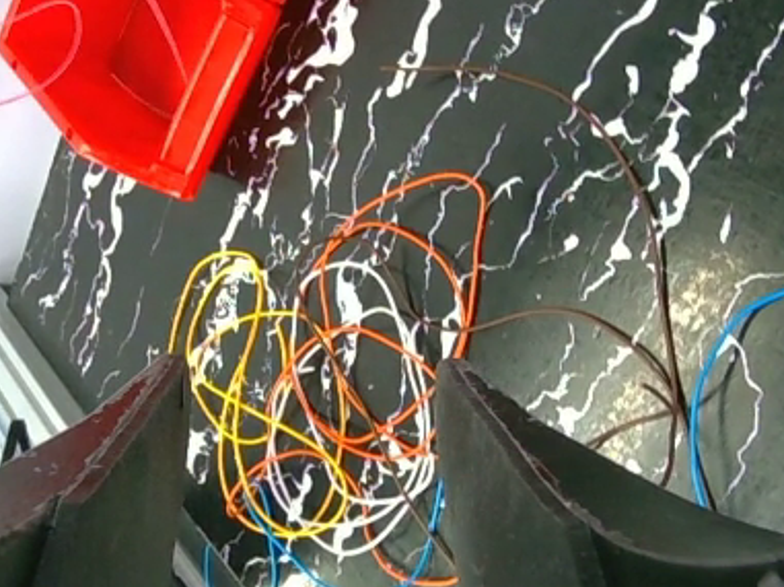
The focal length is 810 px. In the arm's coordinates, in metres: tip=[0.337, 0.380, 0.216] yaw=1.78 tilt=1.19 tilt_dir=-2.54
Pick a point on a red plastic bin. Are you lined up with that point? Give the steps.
Red plastic bin: at (151, 120)
Where the gripper would land if lowered vertically: (694, 381)
Error right in the image ~ -0.313 m
Error up in the image ~ 0.171 m
Image right, in the arm's axes = (cos(yaw), sin(yaw)) = (cos(1.78), sin(1.78)) = (-0.208, 0.978)
Image up, in the arm's axes = (-sin(yaw), cos(yaw)) = (-0.978, -0.208)
Move = error right * image right + error up * image up = -0.313 * (-0.208, 0.978) + 0.171 * (-0.978, -0.208) = (-0.102, -0.342) m
Target = tip + move = (0.337, 0.380) + (-0.102, -0.342) = (0.235, 0.038) m
Length of the move = sqrt((-0.102)**2 + (-0.342)**2) = 0.357 m
Lined up (within 0.02 m)? 0.357 >= 0.02, so no
